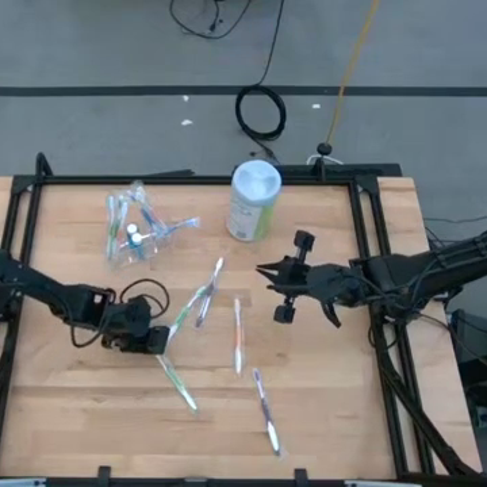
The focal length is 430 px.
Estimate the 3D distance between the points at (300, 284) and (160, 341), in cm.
30.9
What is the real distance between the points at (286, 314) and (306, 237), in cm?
14.9
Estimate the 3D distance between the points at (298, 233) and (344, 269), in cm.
14.3
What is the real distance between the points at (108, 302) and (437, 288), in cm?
64.5
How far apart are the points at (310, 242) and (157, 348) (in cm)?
36.8
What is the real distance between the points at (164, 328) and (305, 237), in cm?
33.8
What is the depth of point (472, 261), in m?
0.69
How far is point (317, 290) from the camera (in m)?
0.77
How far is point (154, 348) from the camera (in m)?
0.87
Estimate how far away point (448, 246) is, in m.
0.71
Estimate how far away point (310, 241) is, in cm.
82.4
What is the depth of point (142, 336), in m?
0.92
